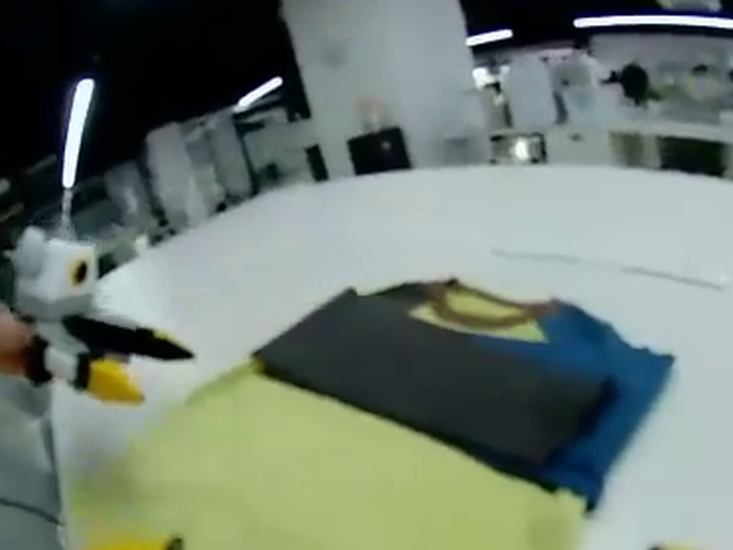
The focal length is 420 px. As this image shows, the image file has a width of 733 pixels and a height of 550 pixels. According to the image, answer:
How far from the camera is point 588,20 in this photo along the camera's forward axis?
467.3cm

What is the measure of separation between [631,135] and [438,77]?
1430 millimetres

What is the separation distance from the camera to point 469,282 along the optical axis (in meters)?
0.455

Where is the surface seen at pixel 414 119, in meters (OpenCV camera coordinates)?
(0.309, -1.099, 2.734)

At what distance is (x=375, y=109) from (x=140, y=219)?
4.035 metres

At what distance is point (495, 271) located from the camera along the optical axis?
1.531ft

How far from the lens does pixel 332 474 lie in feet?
0.786

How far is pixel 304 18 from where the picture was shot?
2.855 metres

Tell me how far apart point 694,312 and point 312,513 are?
1.173 ft

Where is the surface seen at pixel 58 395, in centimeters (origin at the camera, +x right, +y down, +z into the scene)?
(-51.4, 16.3, 52.0)

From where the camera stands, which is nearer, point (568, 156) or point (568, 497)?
point (568, 497)

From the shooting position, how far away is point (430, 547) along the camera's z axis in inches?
6.80

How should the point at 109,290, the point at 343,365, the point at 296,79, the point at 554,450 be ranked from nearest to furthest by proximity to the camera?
the point at 554,450, the point at 343,365, the point at 109,290, the point at 296,79

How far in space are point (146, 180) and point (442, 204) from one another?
220.68 inches

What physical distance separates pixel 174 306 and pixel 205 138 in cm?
572.2

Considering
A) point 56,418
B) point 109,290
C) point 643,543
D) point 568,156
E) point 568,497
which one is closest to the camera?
point 643,543

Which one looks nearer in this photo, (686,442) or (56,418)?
(686,442)

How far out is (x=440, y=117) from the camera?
113.09 inches

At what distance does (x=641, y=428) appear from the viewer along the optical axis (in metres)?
0.200

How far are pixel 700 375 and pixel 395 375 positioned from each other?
23.9cm

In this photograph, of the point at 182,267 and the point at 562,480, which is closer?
the point at 562,480

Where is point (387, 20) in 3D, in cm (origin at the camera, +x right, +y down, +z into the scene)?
(9.2, -179.6, 249.3)

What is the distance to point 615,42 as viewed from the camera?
4.579 m
